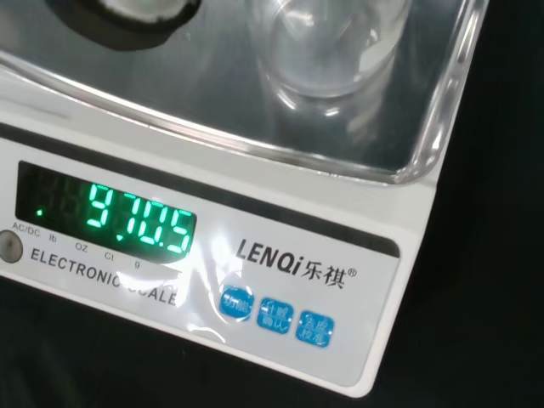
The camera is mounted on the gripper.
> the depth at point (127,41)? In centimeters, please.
I'd say 19.4 centimeters.
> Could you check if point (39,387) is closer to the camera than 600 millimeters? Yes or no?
yes
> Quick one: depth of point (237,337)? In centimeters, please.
21.0 centimeters.
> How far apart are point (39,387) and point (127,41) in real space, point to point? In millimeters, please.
The distance is about 157 millimeters.
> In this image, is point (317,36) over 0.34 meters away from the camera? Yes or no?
no
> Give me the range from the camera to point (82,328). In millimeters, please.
239 millimeters, roughly.
